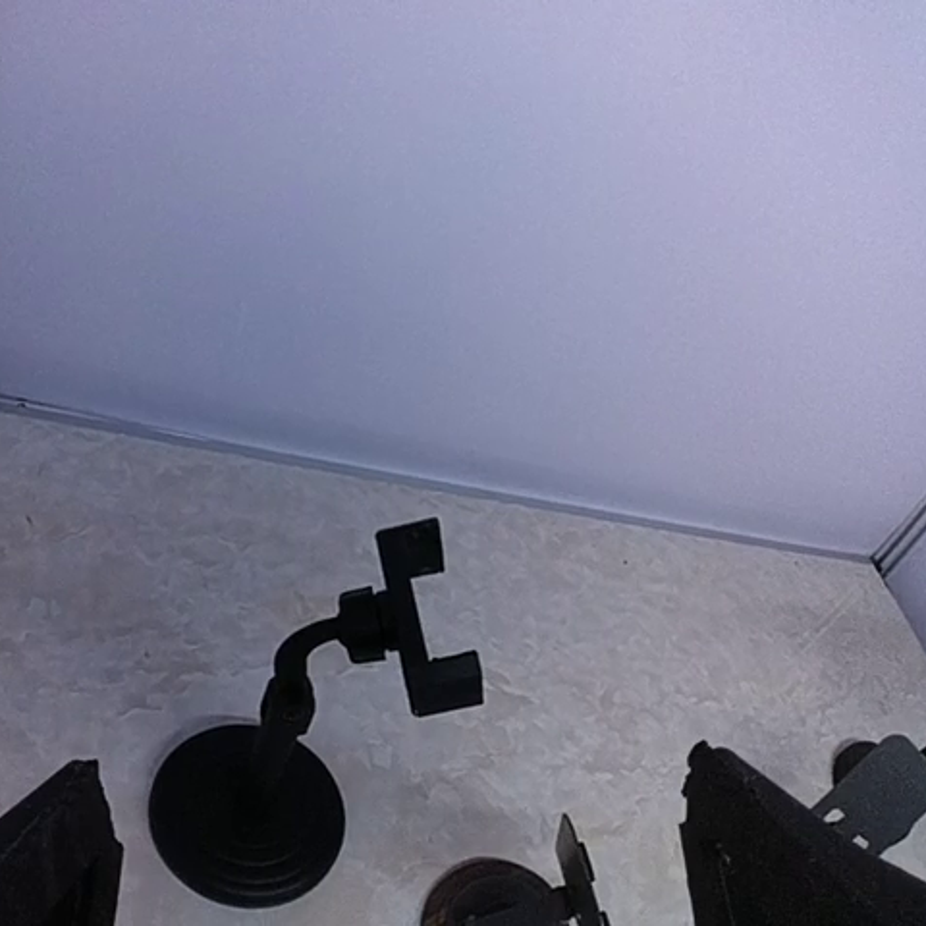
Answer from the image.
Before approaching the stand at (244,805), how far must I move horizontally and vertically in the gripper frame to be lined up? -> Left by 8.0 centimeters, then down by 22.6 centimeters
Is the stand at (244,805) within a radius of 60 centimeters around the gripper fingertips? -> Yep
